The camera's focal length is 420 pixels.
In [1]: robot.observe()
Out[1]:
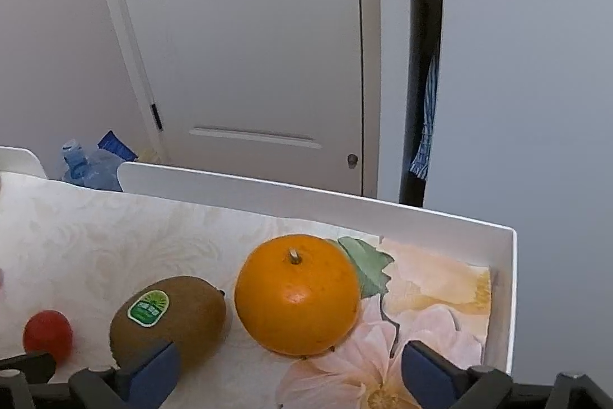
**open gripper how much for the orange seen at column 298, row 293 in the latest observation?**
About 61 mm.

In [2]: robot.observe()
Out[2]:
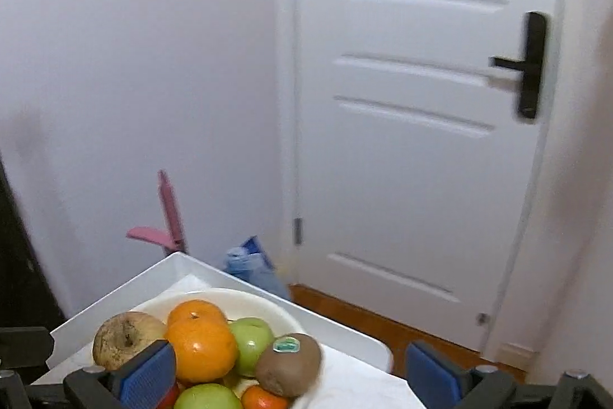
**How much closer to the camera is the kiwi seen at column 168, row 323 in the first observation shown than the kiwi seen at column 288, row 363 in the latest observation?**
108 mm.

